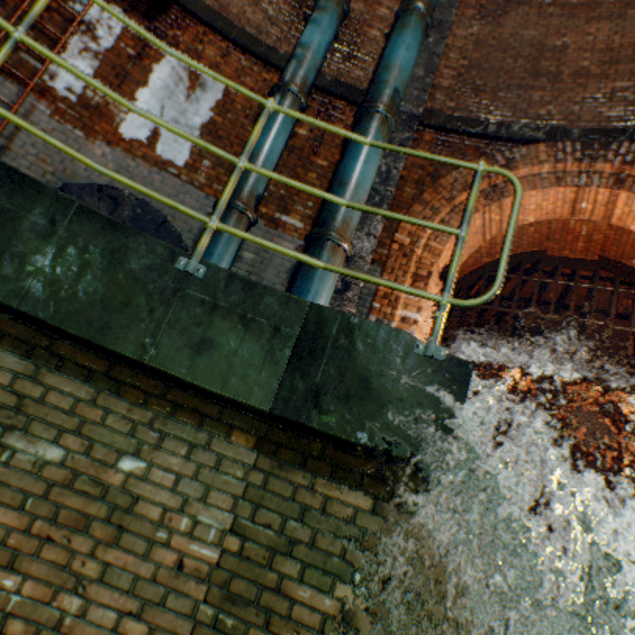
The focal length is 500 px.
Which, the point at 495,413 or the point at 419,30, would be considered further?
the point at 495,413

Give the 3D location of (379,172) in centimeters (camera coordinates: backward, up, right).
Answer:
(-719, 208, 86)

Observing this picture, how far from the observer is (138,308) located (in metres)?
2.73

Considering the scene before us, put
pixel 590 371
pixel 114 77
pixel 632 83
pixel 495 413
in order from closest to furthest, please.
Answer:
pixel 114 77 < pixel 632 83 < pixel 590 371 < pixel 495 413

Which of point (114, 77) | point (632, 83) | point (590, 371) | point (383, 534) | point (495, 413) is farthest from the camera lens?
point (495, 413)

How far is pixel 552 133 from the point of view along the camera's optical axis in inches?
288

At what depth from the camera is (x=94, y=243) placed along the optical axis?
2.72 metres

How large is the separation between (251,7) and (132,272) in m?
6.74

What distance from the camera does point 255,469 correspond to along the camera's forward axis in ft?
9.62

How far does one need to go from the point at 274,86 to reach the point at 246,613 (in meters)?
6.38

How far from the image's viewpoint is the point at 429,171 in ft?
24.5

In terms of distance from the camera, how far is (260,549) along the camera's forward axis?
278 cm

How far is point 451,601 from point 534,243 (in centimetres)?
802

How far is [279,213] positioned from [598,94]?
16.4ft

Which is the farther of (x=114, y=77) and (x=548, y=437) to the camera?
(x=548, y=437)

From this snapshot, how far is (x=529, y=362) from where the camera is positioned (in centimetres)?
1444

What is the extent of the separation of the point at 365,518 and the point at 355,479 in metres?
0.21

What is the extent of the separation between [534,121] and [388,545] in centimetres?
697

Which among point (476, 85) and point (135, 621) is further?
point (476, 85)

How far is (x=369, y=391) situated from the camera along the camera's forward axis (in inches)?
108

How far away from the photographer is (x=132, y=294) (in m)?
2.73

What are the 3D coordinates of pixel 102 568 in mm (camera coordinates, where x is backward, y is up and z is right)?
(-2648, -1343, -1163)

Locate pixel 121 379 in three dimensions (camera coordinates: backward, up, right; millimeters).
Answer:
(-2928, -366, -1182)
